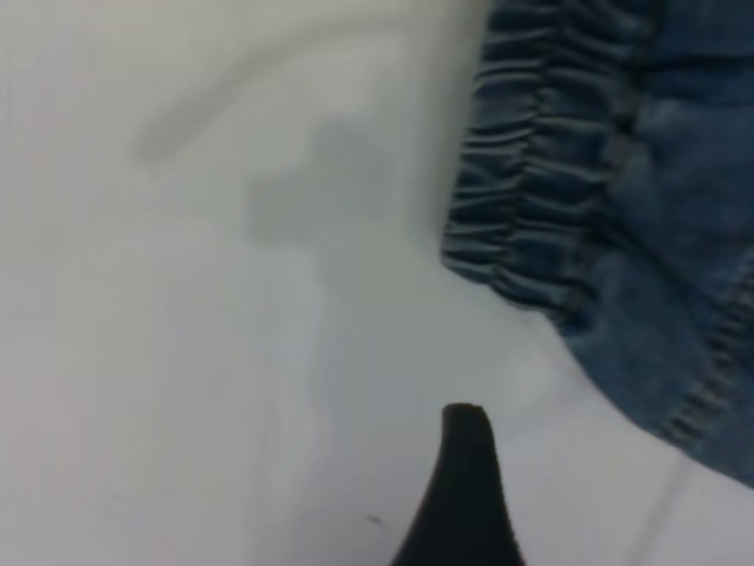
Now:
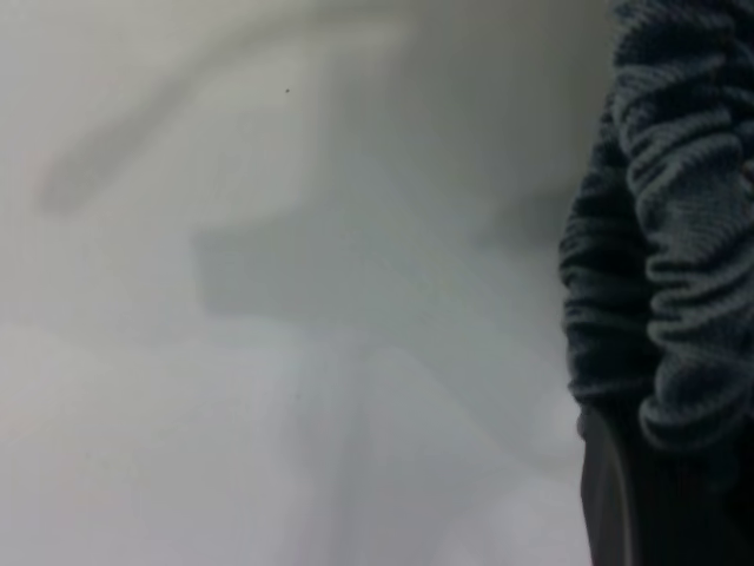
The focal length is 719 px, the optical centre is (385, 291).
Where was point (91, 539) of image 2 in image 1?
[109, 388]
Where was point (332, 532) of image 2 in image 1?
[305, 389]
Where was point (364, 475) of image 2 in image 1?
[332, 341]
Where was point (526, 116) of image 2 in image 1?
[460, 45]
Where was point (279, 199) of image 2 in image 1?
[271, 107]
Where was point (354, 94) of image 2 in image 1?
[330, 24]
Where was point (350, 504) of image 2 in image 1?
[320, 365]
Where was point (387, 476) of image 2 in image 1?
[350, 342]
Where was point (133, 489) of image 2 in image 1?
[146, 346]
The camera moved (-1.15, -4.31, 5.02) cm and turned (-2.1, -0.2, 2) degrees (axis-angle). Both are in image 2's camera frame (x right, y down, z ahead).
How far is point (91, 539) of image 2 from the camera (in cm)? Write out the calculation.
In image 1: (109, 388)
Lens distortion: small
With the camera's turn undone = (109, 388) rotated by (2.1, 0.2, -2) degrees = (116, 371)
Disparity in y = 371 - 539 = -168 px
Pixels from centre = 371 - 291 = 80 px
Depth = (focal length · move down - pixels from centre · move ahead) / disparity = (719 · (-4.31) - 80 · 5.02) / (-168) = (-3098.89 - 401.6) / (-168) = -3500.49 / (-168) = 20.8 cm
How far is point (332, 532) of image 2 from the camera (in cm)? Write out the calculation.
In image 1: (305, 389)
Lens distortion: small
With the camera's turn undone = (305, 389) rotated by (2.1, 0.2, -2) degrees = (311, 365)
Disparity in y = 365 - 532 = -167 px
Pixels from centre = 365 - 291 = 74 px
Depth = (focal length · move down - pixels from centre · move ahead) / disparity = (719 · (-4.31) - 74 · 5.02) / (-167) = (-3098.89 - 371.48) / (-167) = -3470.37 / (-167) = 20.8 cm
